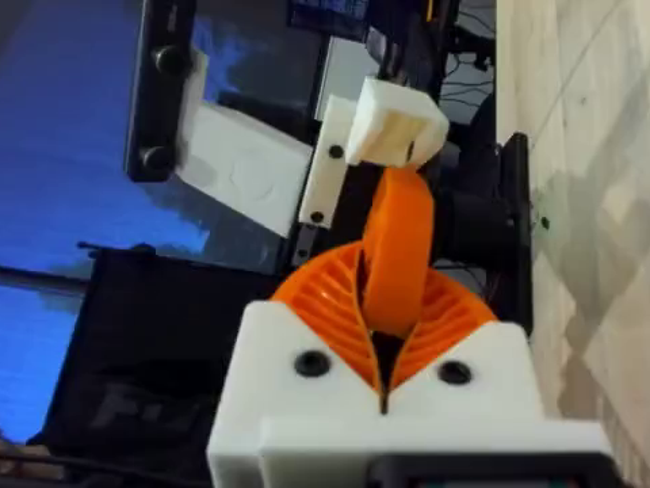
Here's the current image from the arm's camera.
the spot at pixel x=313, y=231 depth from viewpoint - 0.29 m
the spot at pixel x=29, y=297 distance from lens - 2.35 m
measured depth of the spot at pixel x=276, y=61 - 2.95 m
depth to the spot at pixel x=34, y=209 - 2.47 m
the spot at pixel x=67, y=76 z distance from camera - 2.67 m
straight-line distance the spot at pixel x=276, y=61 to the spot at pixel x=132, y=33 - 0.79 m
depth to the spot at pixel x=635, y=148 - 0.29 m
3D distance between the spot at pixel x=67, y=76 and the spot at pixel x=34, y=209 - 0.73 m
